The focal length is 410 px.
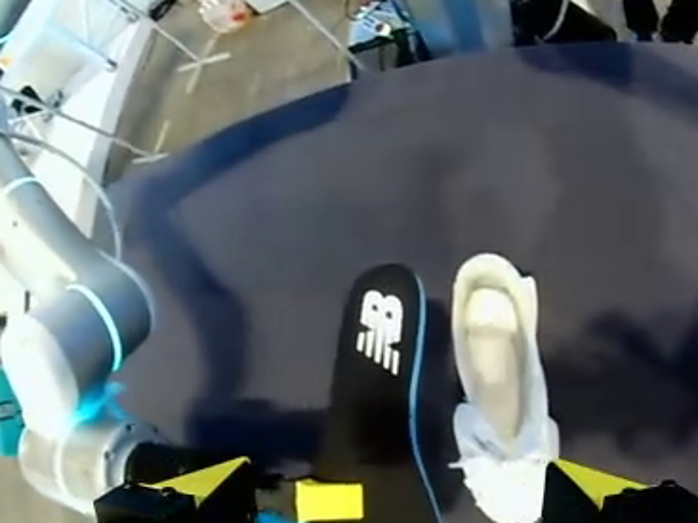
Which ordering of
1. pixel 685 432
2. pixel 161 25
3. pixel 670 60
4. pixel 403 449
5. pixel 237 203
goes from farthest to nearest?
pixel 161 25 > pixel 237 203 > pixel 670 60 > pixel 685 432 > pixel 403 449

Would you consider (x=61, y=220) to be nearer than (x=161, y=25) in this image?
Yes

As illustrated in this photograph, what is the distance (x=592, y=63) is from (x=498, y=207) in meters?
0.27

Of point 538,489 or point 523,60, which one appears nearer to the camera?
point 538,489

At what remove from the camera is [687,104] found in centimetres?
37.2

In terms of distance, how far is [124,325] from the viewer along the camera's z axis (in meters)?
0.34

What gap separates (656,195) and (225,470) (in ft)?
1.66

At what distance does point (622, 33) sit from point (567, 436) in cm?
143.4

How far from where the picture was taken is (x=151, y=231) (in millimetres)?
730

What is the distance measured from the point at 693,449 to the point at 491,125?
1.564 feet

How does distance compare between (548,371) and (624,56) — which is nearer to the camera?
(548,371)

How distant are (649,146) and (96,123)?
300.9 cm

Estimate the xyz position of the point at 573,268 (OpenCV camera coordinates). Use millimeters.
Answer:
(250, 2, 405)

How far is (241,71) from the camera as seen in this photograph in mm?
1931

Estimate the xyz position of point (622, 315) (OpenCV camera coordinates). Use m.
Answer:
(0.300, 0.053, 0.369)

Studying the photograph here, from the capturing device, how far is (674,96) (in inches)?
15.06

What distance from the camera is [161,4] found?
269.8 cm

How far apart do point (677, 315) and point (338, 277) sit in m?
0.42

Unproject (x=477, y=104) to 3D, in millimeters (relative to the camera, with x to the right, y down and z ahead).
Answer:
(166, -218, 499)

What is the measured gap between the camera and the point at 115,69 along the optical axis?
95.91 inches

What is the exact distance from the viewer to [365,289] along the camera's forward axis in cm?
28.8

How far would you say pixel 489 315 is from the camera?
1.180ft

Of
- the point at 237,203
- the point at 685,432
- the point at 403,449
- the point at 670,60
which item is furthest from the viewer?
the point at 237,203
